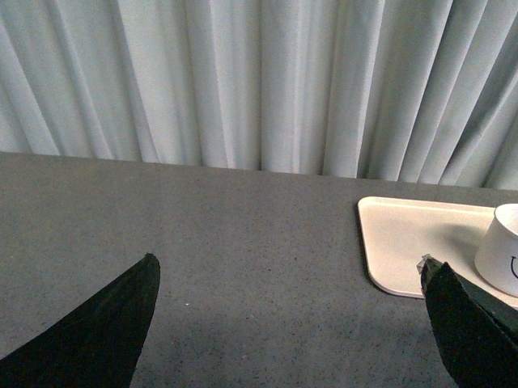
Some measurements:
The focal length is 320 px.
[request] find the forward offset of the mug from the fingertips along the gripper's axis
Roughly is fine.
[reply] Roughly 9 in
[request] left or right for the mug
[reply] Right
